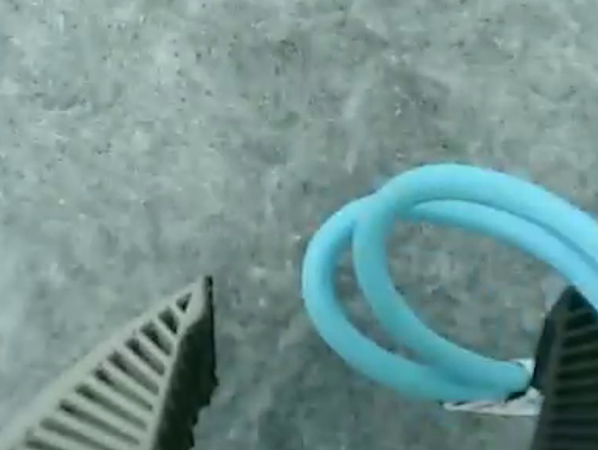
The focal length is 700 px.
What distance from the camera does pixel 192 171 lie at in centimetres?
14.9

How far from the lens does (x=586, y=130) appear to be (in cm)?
17.2

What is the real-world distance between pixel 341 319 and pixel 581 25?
0.11 meters

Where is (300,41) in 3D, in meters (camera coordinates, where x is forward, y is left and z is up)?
(0.162, 0.000, 0.042)

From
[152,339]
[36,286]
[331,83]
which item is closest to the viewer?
[152,339]

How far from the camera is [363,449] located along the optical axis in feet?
0.46

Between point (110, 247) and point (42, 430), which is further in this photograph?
point (110, 247)

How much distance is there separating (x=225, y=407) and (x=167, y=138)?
0.06 m

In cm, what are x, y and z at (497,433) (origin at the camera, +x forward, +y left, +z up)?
(14.7, -4.1, -4.3)

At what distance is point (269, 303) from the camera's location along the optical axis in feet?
0.48

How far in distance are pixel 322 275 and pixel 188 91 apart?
5.4 centimetres

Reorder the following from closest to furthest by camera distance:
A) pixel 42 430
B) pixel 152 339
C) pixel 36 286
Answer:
pixel 42 430
pixel 152 339
pixel 36 286

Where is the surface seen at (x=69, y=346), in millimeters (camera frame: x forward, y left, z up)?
(135, 44, -23)

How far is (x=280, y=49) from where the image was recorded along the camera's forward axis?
160 millimetres

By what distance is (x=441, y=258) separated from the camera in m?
0.16

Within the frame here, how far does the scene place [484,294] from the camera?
6.12 inches

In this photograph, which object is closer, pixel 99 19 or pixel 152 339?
pixel 152 339

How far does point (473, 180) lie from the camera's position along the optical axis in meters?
0.11

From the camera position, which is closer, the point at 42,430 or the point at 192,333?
the point at 42,430

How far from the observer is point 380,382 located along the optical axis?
14.5 centimetres

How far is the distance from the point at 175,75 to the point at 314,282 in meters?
0.06

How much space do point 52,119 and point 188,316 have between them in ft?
0.19

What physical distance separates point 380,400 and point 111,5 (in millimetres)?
103
